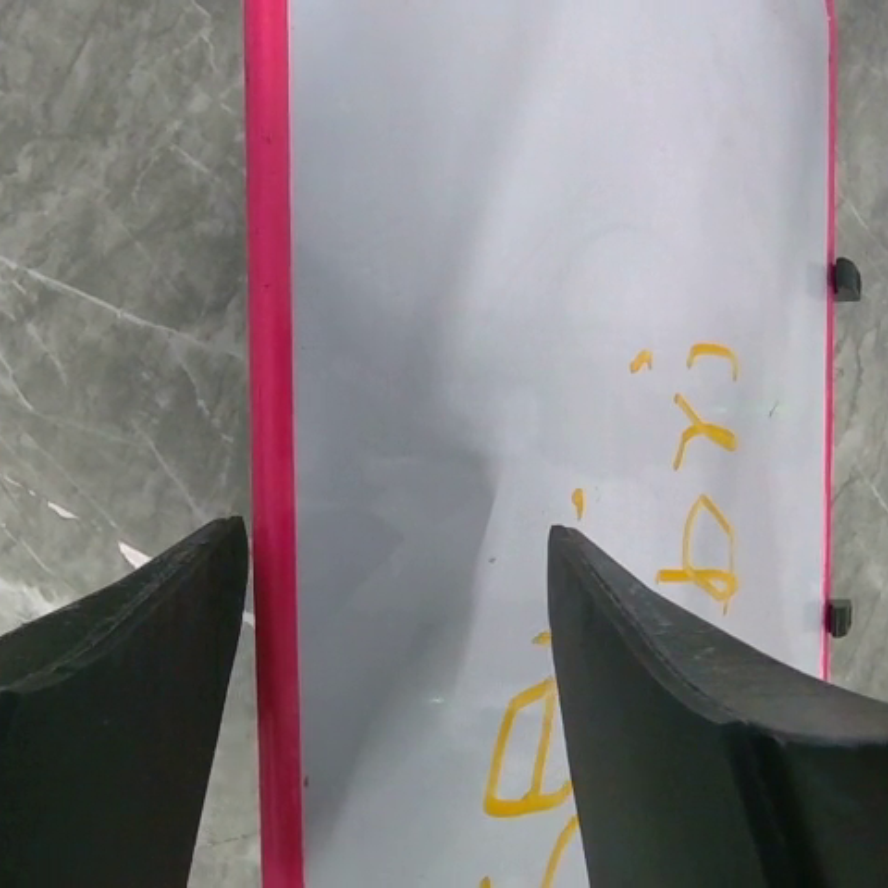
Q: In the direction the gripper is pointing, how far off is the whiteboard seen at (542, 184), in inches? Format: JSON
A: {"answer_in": 3.4}
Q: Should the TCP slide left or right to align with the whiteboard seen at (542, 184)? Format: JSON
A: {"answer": "right"}
